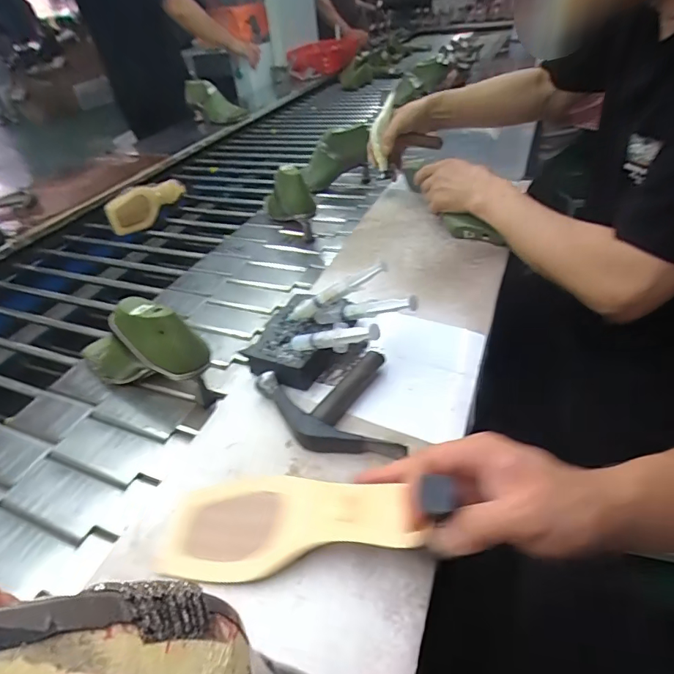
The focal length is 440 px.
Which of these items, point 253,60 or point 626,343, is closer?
point 626,343

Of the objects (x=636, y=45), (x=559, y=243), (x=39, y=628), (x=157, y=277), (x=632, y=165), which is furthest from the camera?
(x=157, y=277)

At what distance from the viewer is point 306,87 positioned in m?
2.30

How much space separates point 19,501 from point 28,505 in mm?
16

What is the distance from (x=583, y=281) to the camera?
0.52 m

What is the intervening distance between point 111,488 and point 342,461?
0.851 ft

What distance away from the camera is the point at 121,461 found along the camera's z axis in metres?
0.50

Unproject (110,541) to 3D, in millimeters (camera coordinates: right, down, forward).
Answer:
(-220, 198, 429)

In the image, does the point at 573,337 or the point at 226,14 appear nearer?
the point at 573,337

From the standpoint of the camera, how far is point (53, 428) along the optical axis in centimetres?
54.5

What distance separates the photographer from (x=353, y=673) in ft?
0.93

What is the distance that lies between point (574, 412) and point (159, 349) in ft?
2.21

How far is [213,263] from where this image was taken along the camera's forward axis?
84.1 centimetres

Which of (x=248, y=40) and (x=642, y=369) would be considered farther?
(x=248, y=40)

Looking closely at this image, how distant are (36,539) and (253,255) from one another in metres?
0.56

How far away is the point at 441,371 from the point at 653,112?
0.39 metres

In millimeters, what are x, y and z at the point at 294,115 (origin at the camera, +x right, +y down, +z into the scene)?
(-165, -869, 1729)

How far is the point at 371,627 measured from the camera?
0.30 m

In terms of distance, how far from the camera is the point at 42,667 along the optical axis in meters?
0.12

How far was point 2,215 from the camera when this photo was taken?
1.00m

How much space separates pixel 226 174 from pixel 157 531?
1.14m

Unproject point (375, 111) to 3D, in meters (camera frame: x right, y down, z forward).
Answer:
(0.160, -0.936, 1.832)

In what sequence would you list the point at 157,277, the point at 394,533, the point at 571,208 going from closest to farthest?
the point at 394,533, the point at 157,277, the point at 571,208
